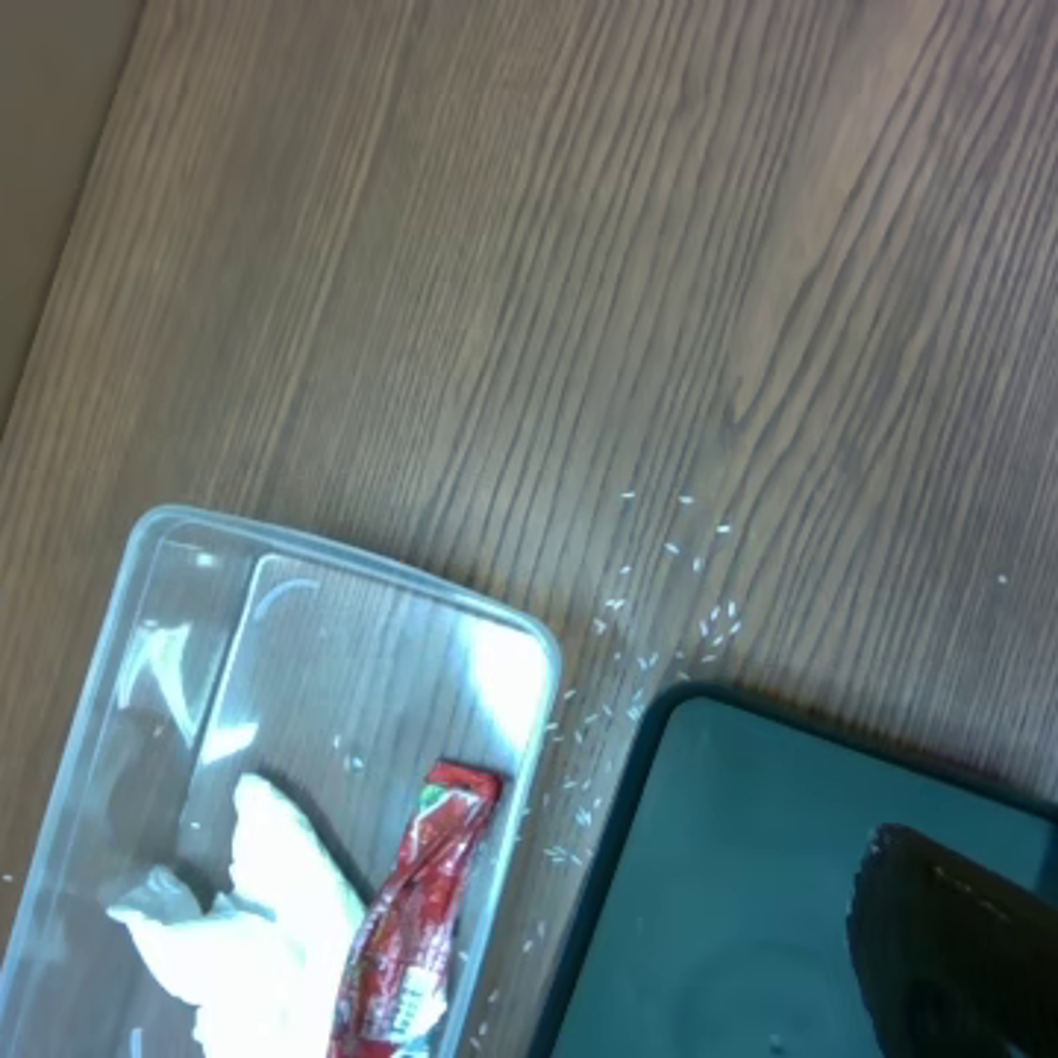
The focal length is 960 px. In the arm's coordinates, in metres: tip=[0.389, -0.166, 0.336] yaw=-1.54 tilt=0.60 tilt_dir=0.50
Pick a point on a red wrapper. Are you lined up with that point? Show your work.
Red wrapper: at (389, 1003)
Spot straight below the gripper: (623, 674)
Gap right in the image ≈ -0.097 m
Gap up in the image ≈ -0.140 m
Image right, in the arm's axes = (cos(yaw), sin(yaw)) = (cos(-1.54), sin(-1.54)) = (0.031, -1.000)
Image up, in the arm's axes = (-sin(yaw), cos(yaw)) = (1.000, 0.031)
Move = gap right × image right + gap up × image up = -0.097 × (0.031, -1.000) + (-0.140) × (1.000, 0.031) = (-0.143, 0.093) m
Target = tip + move = (0.389, -0.166) + (-0.143, 0.093) = (0.246, -0.073) m
Length of the move = √((-0.143)² + 0.093²) = 0.171 m
Lined up (within 0.02 m)? 0.171 ≥ 0.02, so no
